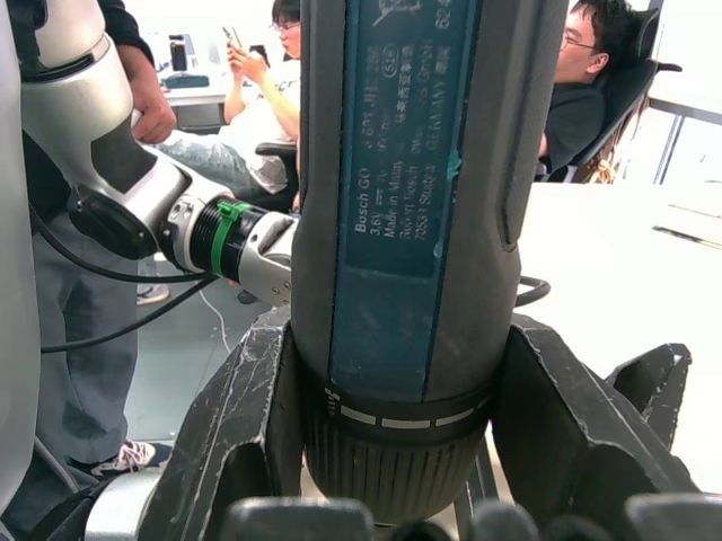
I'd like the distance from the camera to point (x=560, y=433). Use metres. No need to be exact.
It's about 0.06 metres away.

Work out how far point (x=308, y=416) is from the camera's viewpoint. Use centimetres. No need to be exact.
Depth: 8 centimetres.

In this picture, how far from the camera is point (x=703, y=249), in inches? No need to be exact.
Close to 19 inches.

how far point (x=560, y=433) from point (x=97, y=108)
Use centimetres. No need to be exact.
My estimate is 30 centimetres.

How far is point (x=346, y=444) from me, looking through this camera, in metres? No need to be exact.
Close to 0.08 metres.

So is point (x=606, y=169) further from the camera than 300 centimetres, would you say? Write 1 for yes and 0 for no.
0

